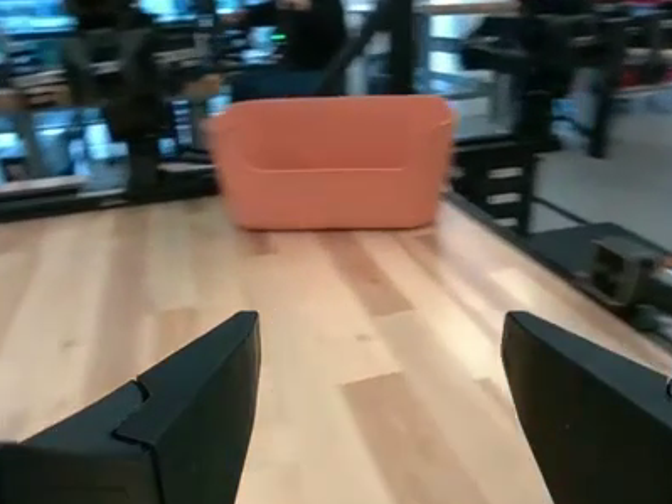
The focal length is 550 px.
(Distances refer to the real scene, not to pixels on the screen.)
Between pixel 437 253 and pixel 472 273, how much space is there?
0.051 meters

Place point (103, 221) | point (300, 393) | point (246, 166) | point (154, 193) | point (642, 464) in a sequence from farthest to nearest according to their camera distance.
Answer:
point (154, 193), point (103, 221), point (246, 166), point (300, 393), point (642, 464)

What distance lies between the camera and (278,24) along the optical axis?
230.3cm

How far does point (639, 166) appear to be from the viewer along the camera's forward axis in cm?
348.8

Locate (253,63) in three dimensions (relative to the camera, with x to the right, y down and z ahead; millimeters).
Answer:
(-377, -860, 2460)

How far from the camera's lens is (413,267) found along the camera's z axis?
0.524 metres

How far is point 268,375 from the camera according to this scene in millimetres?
383

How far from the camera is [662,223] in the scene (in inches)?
106.70

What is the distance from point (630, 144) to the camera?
3908 mm

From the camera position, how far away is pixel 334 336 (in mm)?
424

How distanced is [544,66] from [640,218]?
2320mm

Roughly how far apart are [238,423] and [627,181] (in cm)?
364.0

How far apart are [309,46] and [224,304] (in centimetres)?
209.6

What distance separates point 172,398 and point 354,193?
519 millimetres

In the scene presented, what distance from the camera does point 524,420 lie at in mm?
97

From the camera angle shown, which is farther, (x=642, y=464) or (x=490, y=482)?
(x=490, y=482)

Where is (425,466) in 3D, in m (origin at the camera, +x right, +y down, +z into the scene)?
(0.049, 0.119, 0.305)

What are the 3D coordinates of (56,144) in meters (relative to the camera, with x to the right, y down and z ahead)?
(-1.254, -0.484, 2.412)

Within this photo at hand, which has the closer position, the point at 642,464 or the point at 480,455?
the point at 642,464

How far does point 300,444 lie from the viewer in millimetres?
324

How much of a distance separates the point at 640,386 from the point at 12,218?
0.752 meters

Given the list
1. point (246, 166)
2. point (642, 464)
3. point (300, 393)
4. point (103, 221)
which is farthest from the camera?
point (103, 221)

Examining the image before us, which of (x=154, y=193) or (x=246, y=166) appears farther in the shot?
(x=154, y=193)
